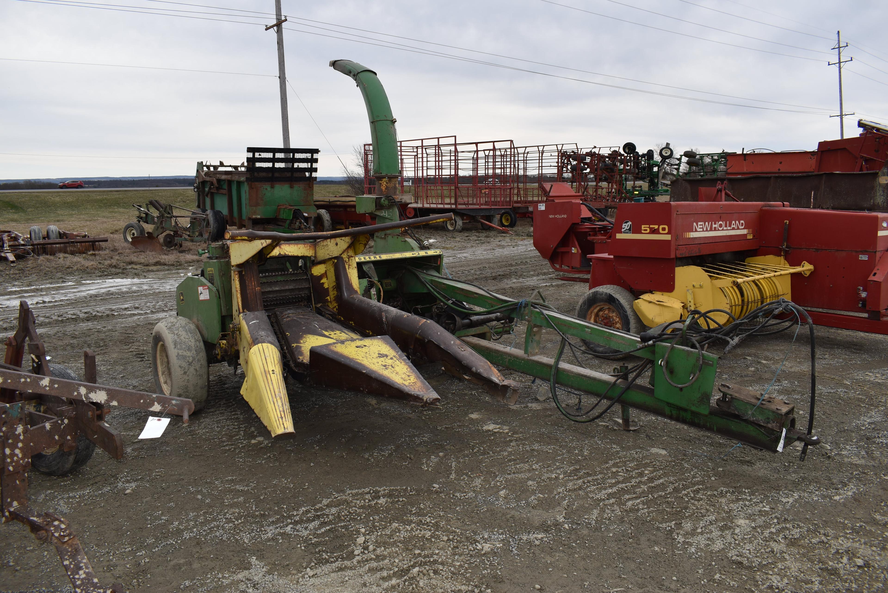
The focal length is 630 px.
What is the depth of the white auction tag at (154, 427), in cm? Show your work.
Edge pixels: (138, 438), (169, 418)
Physical span: about 17.3 cm
Span in the image = sqrt((169 - 138)^2 + (438 - 418)^2) = 37 px
Depth = focal length * physical span / span in the image = 630 * 17.3 / 37 = 294.6 cm
